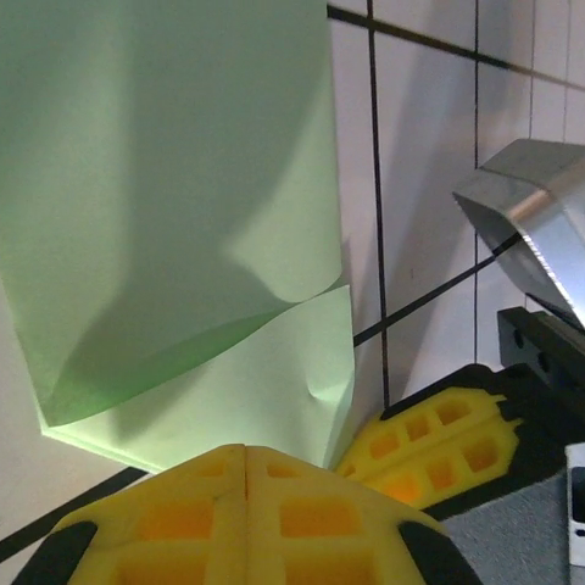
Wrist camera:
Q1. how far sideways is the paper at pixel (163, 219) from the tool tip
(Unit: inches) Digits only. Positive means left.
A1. 0.6

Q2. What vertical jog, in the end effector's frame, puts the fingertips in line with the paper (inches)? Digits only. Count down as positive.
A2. -1.6

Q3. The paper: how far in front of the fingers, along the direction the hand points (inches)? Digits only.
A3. 1.1

